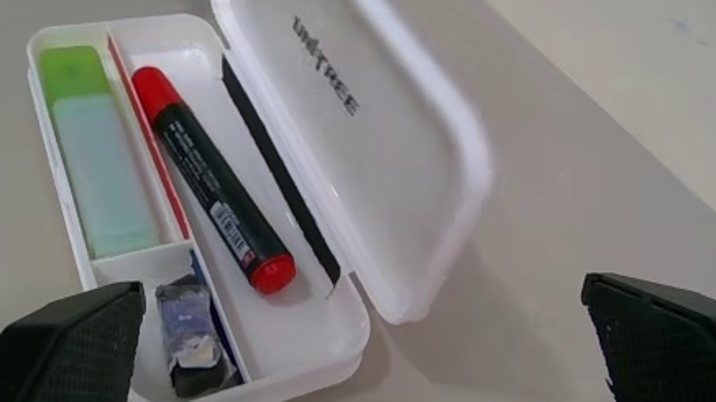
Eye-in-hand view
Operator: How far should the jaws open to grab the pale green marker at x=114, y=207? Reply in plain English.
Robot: Probably around 2.7 centimeters.
